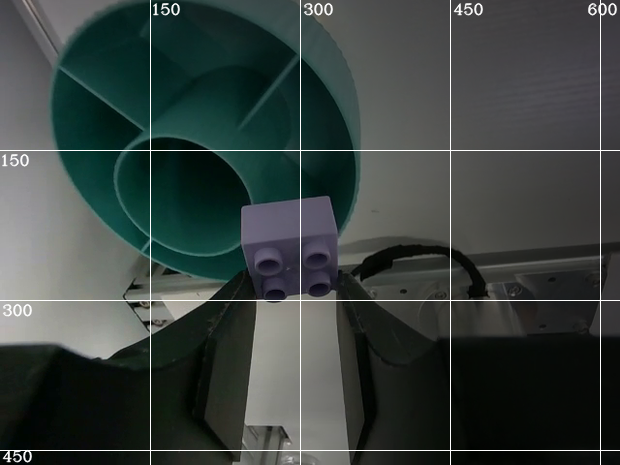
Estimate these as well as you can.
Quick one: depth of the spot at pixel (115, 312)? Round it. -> 15 in
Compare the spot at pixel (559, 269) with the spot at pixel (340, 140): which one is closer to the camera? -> the spot at pixel (340, 140)
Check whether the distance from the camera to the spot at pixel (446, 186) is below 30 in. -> yes
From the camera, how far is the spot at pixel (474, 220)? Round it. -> 11 in
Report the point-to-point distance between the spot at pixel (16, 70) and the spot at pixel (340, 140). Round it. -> 11 in
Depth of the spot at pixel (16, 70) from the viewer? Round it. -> 12 in
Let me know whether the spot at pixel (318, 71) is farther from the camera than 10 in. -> no
